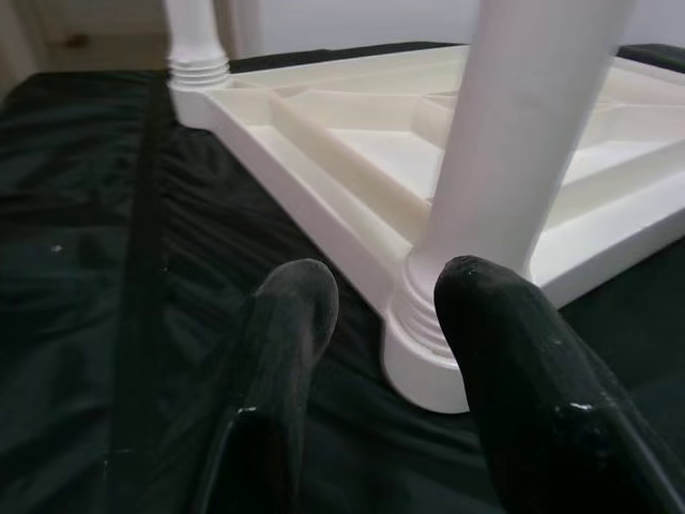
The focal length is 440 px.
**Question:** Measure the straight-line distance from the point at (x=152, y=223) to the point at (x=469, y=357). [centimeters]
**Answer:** 25.9 centimeters

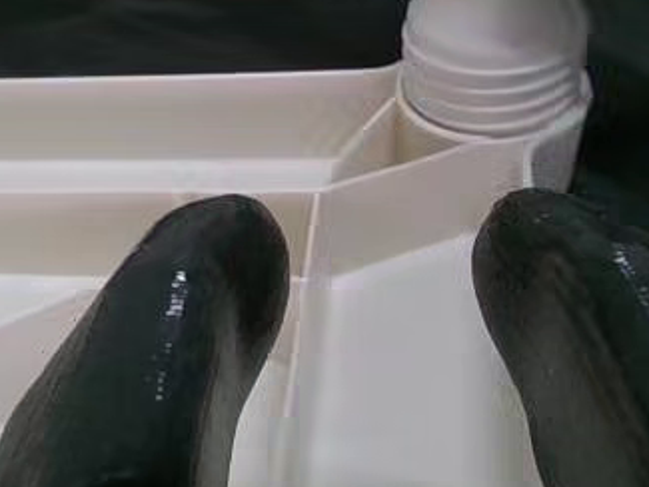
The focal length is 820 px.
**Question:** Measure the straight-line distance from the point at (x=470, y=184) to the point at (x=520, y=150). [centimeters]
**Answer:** 1.5 centimeters

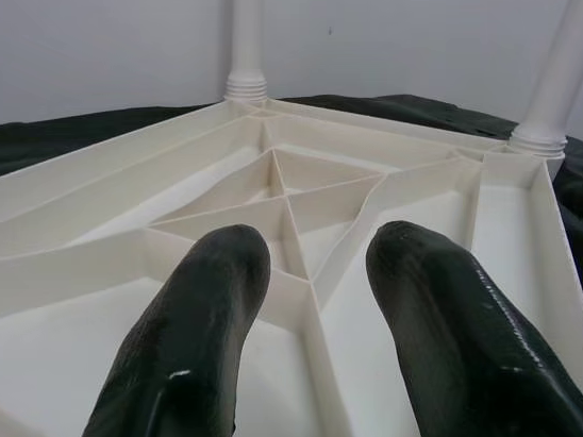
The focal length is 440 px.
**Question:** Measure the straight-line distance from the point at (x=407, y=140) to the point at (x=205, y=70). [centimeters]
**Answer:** 29.7 centimeters

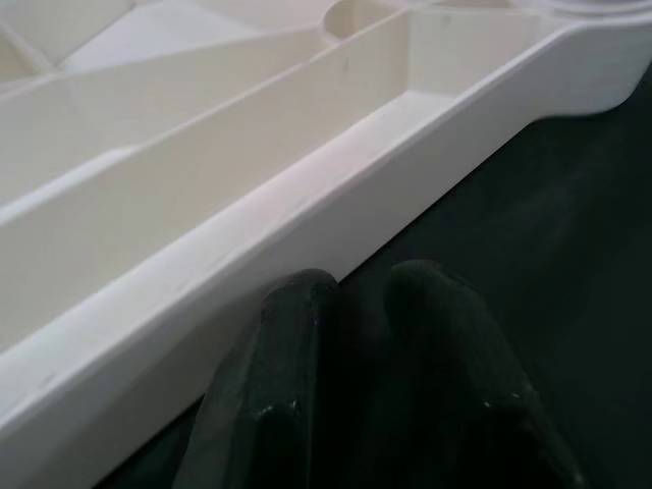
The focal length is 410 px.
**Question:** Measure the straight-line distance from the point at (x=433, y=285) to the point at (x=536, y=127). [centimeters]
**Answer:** 10.7 centimeters

